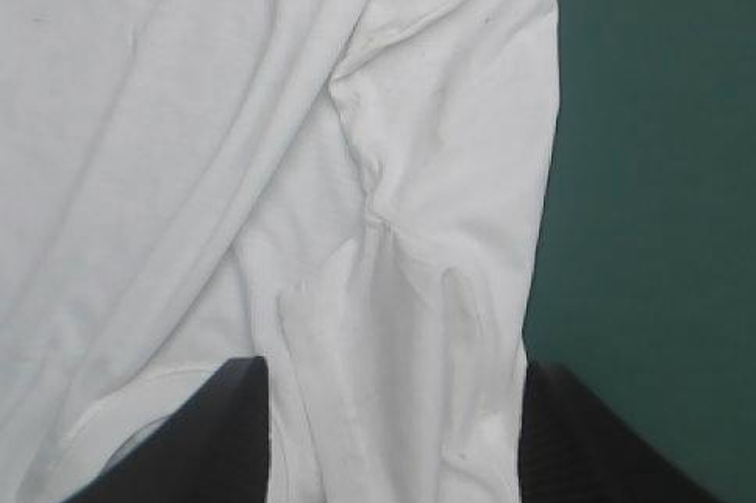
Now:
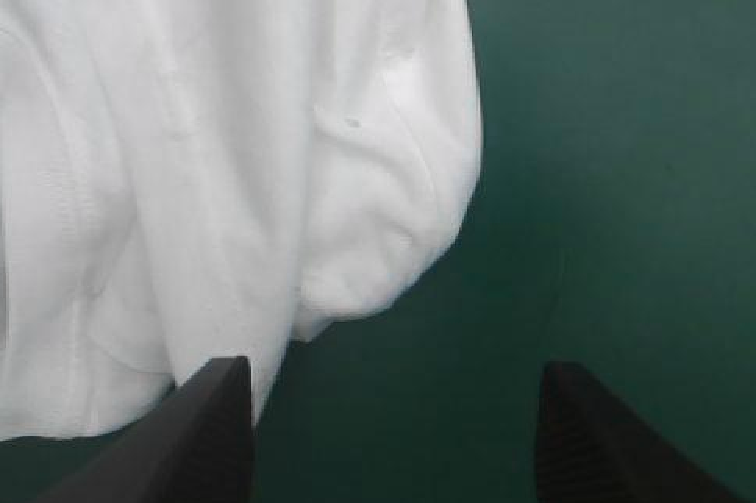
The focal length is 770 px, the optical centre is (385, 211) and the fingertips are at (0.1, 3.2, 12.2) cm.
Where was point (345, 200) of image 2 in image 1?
out of view
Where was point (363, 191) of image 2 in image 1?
[469, 502]
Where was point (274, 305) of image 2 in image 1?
out of view
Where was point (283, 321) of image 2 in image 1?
out of view
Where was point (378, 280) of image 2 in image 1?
out of view
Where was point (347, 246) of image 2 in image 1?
out of view
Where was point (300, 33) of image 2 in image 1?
[433, 399]
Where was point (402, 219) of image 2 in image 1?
out of view
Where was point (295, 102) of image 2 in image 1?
[432, 443]
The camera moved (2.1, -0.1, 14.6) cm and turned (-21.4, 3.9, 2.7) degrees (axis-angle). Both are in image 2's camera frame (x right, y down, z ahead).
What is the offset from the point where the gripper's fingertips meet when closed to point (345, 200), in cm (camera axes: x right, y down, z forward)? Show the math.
Same point in image 1: out of view, so can't triangulate
Depth ≈ 20.5 cm
Right of the camera = (x - centre x) · depth / focal length = (345 - 385) · 20.5 / 770 = -1.1 cm
Down from the camera = (y - centre y) · depth / focal length = (200 - 211) · 20.5 / 770 = -0.3 cm
Offset = (right, down, depth) - fingertips = (-1.1, -0.3, 20.5) - (0.1, 3.2, 12.2) = (-1.2, -3.5, 8.3) cm
Would closing now pinch that exact spot? no
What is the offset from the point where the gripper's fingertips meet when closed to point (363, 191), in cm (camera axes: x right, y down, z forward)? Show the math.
Same point in image 1: (469, 502)
Lens distortion: small
Corrected for the turn = (469, 502) rotated by (21.4, -3.9, -2.7) degrees = (418, 198)
Disparity in x = 418 - 363 = 55 px
Pixels from centre = 418 - 385 = 33 px
Depth = (focal length · move right - pixels from centre · move ahead) / disparity = (770 · 2.1 - 33 · 14.6) / 55 = (1617 - 481.8) / 55 = 1135.2 / 55 = 20.6 cm
Right of the camera = (x - centre x) · depth / focal length = (363 - 385) · 20.6 / 770 = -0.6 cm
Down from the camera = (y - centre y) · depth / focal length = (191 - 211) · 20.6 / 770 = -0.5 cm
Offset = (right, down, depth) - fingertips = (-0.6, -0.5, 20.6) - (0.1, 3.2, 12.2) = (-0.7, -3.7, 8.4) cm
Would closing now pinch that exact spot? no
